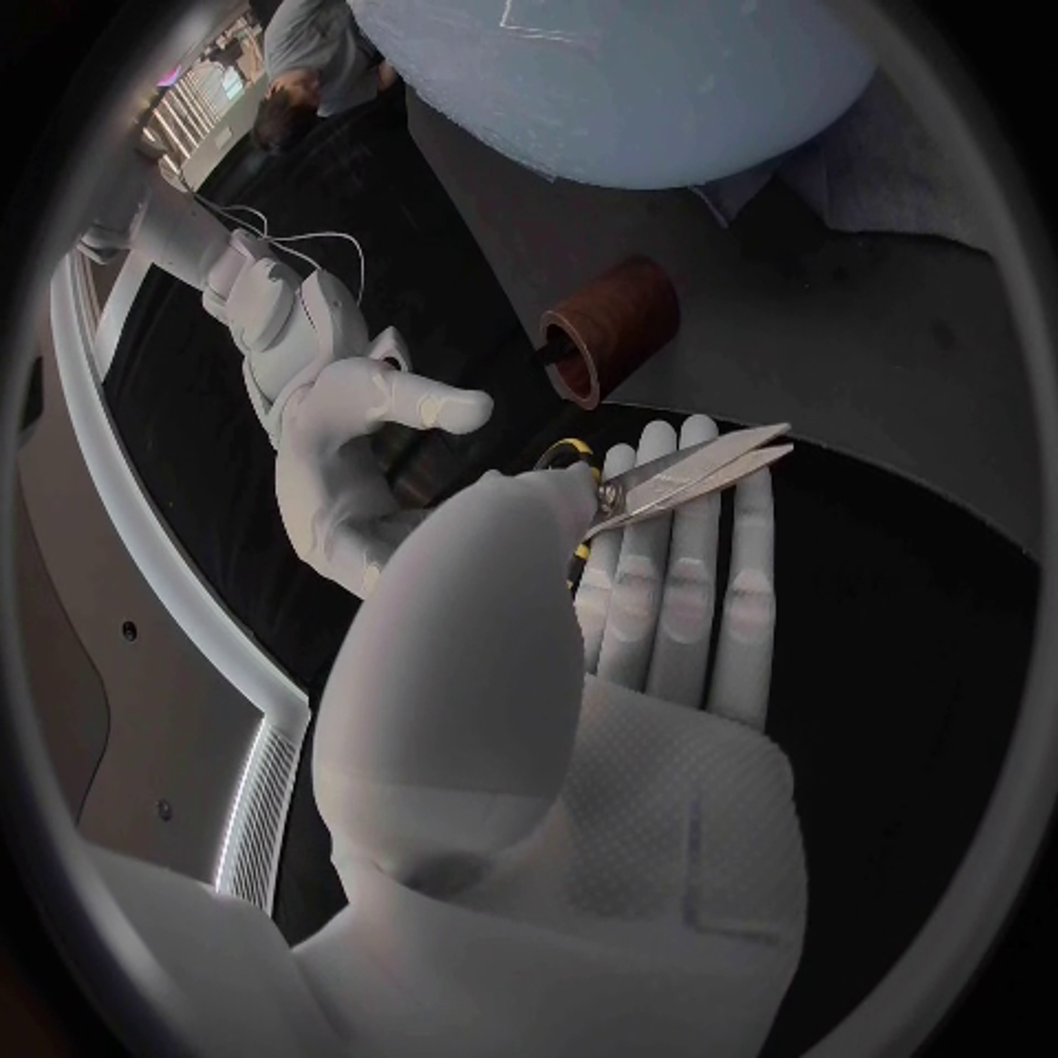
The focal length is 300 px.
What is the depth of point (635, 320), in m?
0.207
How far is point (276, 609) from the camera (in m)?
0.929
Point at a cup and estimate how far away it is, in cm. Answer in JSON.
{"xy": [605, 329], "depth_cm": 20.2}
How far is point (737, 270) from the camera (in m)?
0.141
